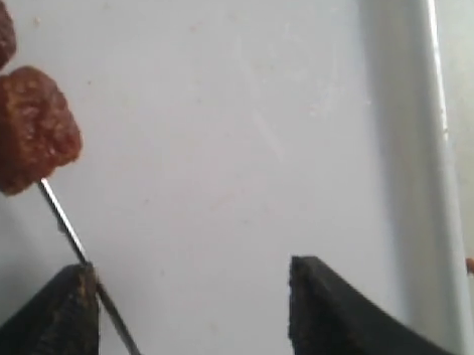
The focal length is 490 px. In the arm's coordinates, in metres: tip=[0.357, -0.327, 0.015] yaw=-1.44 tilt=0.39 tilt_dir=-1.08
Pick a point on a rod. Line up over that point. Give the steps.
Rod: at (66, 230)
Going straight down, the gripper lands at: (158, 257)
Gap right in the picture ≈ -0.026 m
Gap up in the picture ≈ 0.011 m
Picture right, in the arm's axes = (cos(yaw), sin(yaw)) = (cos(-1.44), sin(-1.44)) = (0.130, -0.991)
Picture up, in the arm's axes = (-sin(yaw), cos(yaw)) = (0.991, 0.130)
Move = gap right * picture right + gap up * picture up = -0.026 * (0.130, -0.991) + 0.011 * (0.991, 0.130) = (0.008, 0.027) m
Goal = tip + move = (0.357, -0.327) + (0.008, 0.027) = (0.365, -0.300) m
Length of the move = sqrt(0.008^2 + 0.027^2) = 0.028 m
Lined up before the move (within 0.02 m)? 0.028 >= 0.02, so no
